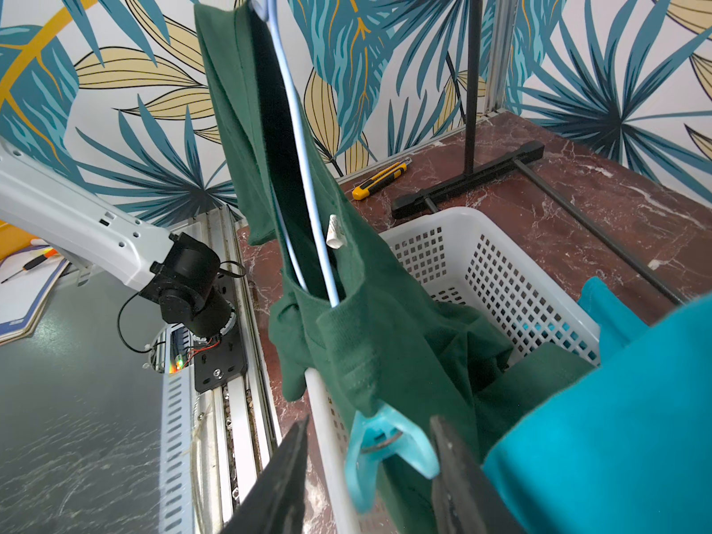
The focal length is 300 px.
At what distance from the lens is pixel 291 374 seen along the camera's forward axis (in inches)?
12.01

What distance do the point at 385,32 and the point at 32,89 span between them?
1.982ft

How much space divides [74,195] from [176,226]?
38.7 cm

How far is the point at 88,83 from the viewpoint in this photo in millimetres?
497

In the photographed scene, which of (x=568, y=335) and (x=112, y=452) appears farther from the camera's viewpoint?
(x=112, y=452)

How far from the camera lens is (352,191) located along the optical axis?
653mm

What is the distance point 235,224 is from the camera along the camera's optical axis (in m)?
0.683

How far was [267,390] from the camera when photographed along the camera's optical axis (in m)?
0.419

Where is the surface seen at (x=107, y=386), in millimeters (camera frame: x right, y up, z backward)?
(-368, -166, -462)

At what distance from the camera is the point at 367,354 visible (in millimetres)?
127

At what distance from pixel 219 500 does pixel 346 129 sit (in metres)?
0.665

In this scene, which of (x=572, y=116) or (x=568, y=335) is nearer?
(x=568, y=335)

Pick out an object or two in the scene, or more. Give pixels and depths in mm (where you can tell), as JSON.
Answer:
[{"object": "utility knife", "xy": [381, 180], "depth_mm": 630}, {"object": "teal clothespin", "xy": [410, 444]}]

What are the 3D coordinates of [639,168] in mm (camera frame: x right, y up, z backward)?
(530, 172, -535)

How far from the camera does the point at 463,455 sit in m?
0.074

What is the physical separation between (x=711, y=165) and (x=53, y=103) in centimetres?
104.8

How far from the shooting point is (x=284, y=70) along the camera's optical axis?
14.7 cm
